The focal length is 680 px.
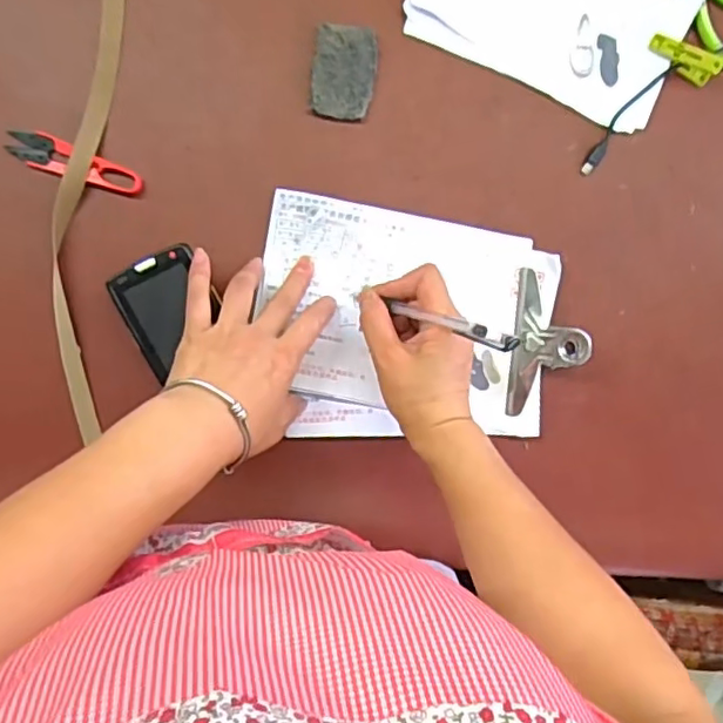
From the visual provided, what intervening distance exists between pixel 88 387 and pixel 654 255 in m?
0.470

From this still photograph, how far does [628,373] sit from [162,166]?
41.0 centimetres

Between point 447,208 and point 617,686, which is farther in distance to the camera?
point 447,208

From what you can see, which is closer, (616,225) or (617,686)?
(617,686)

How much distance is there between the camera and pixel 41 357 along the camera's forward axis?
52.1 cm

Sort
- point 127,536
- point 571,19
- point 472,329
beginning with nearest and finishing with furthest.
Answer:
point 127,536 < point 472,329 < point 571,19

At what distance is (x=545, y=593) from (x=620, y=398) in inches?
8.73

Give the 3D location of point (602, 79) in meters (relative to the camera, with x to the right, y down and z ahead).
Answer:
(0.193, -0.226, 0.547)

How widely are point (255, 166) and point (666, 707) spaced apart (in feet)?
1.478

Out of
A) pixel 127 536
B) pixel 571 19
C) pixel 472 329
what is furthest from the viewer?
pixel 571 19

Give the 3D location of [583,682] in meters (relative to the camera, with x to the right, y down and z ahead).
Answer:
(0.124, 0.179, 0.380)

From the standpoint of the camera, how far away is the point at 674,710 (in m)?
0.357

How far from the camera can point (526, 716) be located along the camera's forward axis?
0.205 m

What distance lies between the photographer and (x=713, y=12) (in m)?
0.544

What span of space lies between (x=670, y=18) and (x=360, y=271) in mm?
318

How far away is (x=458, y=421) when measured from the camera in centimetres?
48.7

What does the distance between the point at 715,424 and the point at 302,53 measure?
1.482 ft

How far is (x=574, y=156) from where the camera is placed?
55.1 centimetres

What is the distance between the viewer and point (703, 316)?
1.862 ft

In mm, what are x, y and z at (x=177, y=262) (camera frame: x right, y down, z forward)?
(-135, -73, 503)

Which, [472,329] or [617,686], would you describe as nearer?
[617,686]

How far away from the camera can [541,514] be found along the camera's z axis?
0.432m

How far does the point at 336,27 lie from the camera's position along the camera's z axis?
514 mm
